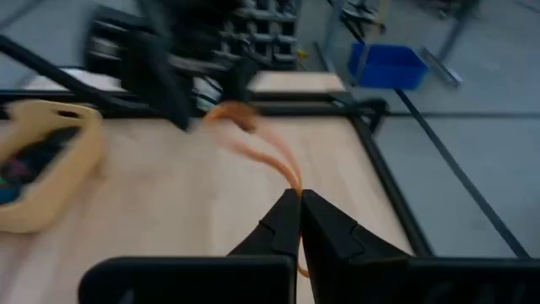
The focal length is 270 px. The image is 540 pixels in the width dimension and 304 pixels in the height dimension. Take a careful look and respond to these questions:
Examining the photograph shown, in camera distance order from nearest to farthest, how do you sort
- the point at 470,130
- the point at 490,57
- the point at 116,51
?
the point at 116,51, the point at 470,130, the point at 490,57

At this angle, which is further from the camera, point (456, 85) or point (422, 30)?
point (422, 30)

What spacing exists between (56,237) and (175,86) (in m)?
0.320

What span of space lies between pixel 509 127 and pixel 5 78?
3361mm

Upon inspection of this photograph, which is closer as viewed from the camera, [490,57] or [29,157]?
[29,157]

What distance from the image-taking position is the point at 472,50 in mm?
2943

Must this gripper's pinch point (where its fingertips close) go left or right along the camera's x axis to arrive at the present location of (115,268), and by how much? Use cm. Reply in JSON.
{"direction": "left", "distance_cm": 3.1}

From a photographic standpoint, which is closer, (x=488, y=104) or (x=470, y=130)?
(x=470, y=130)

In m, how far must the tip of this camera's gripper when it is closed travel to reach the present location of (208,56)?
0.208

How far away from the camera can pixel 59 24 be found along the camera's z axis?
2452mm

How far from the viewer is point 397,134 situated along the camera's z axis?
1.882 m

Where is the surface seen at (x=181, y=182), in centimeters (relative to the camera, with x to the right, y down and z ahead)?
(-14.8, 4.8, 45.2)

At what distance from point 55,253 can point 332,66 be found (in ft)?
7.519

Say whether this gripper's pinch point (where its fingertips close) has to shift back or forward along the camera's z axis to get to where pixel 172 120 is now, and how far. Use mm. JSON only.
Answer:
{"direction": "forward", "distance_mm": 107}

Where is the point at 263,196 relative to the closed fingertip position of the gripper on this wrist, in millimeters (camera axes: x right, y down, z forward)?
(-23, 51, 338)

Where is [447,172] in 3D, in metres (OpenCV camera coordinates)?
(1.087, 0.117, 1.675)

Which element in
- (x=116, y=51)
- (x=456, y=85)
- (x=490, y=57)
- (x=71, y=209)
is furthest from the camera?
(x=490, y=57)

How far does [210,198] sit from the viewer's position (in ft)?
1.427

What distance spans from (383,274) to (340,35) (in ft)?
10.228

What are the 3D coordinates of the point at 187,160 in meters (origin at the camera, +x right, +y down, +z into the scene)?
(-0.149, 0.011, 0.486)

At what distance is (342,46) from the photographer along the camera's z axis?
266.2 cm

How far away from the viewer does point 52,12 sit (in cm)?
261.8

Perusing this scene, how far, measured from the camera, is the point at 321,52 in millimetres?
2490

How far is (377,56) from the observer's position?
2.326 meters

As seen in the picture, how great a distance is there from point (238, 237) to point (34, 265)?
0.260 meters

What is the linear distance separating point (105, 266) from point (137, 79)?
0.219 m

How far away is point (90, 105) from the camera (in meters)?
0.523
